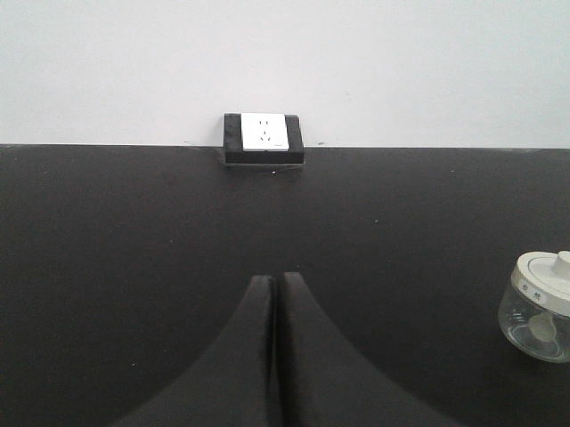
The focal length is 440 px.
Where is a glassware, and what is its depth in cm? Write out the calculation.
Pixel: (539, 305)
Edges: (533, 252), (533, 357)
Size in pixels = 357 − 252 = 105 px
True size ≈ 9.9 cm
Distance = focal length × true size ÷ size in pixels = 440 × 9.9 ÷ 105 = 41.5 cm
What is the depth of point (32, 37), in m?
0.738
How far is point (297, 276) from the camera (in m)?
0.115
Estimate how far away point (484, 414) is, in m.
0.369
